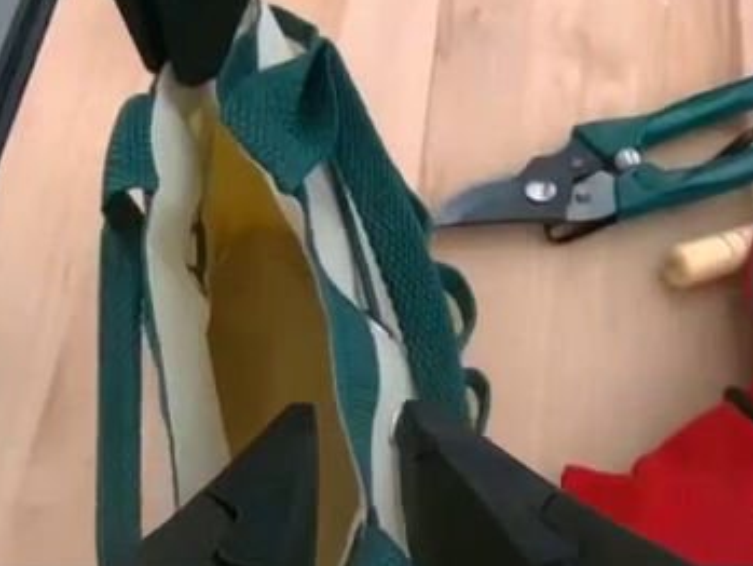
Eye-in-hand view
Before grasping the green-handled shears at (702,113), does the gripper need to go left? (yes/no)
=> No
Forward gap along the tool axis between gripper tips and the green-handled shears at (702,113)?
=> 21.1 cm
